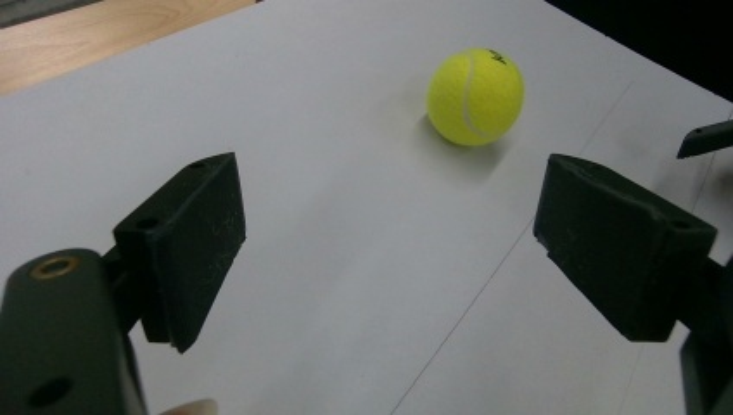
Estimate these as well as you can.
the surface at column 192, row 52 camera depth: 29.2 cm
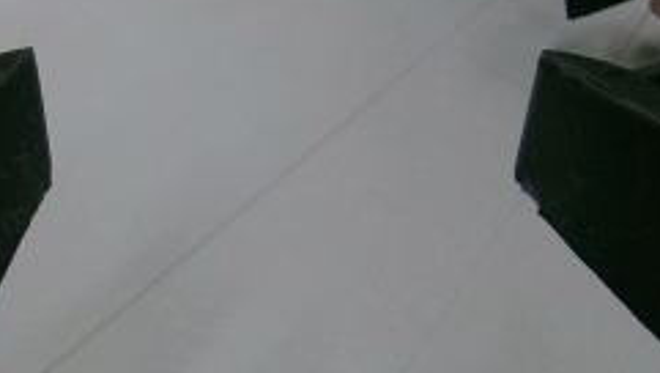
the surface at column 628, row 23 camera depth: 47.8 cm
